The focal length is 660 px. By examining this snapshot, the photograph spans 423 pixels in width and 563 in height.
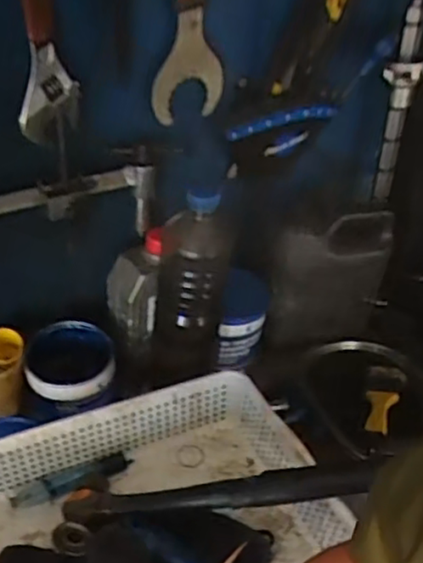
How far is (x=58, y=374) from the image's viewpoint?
76.0 centimetres

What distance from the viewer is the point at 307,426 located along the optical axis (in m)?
0.77

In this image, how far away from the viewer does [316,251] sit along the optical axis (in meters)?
0.79

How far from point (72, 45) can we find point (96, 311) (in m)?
0.28

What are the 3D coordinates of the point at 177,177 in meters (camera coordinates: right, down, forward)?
(-0.038, -0.105, 0.736)

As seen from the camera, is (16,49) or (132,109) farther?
(132,109)

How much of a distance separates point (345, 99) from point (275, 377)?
12.51 inches

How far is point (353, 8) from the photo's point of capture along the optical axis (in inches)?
27.51

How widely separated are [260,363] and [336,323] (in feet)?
0.37

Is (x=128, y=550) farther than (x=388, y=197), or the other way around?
(x=388, y=197)

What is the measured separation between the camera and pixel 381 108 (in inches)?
31.57

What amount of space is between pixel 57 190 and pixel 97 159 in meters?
0.05

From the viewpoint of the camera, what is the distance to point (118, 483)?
690mm

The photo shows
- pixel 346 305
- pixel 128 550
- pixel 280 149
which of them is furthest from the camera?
pixel 346 305

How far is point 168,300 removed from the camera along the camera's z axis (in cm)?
68.5

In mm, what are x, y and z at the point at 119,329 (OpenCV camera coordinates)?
(-111, 58, 796)

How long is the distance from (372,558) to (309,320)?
492 mm

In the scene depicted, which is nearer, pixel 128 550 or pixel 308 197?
pixel 128 550

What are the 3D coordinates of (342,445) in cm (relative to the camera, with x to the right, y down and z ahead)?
(14.0, 17.7, 71.7)

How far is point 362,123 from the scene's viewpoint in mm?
817

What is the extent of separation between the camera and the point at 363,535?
40.1 centimetres

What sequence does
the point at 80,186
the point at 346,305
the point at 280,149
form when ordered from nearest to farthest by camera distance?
the point at 80,186, the point at 280,149, the point at 346,305

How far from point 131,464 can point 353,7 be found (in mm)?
491
